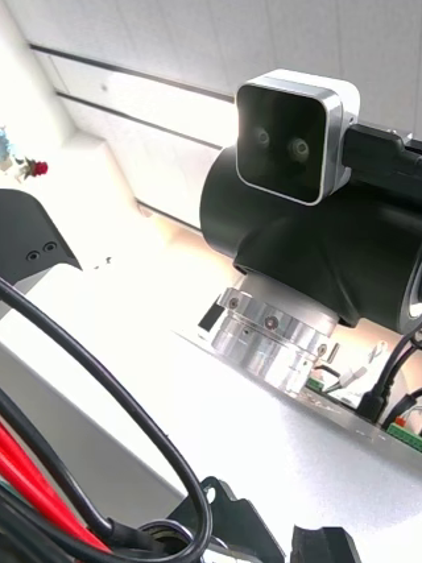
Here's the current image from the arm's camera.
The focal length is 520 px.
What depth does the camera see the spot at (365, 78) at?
About 176.5 cm.
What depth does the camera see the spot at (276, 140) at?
About 20.9 cm.
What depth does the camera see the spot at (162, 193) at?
About 329.9 cm.
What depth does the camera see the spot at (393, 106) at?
About 178.2 cm.
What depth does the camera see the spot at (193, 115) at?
About 250.8 cm.
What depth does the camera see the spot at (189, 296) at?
About 330.9 cm.
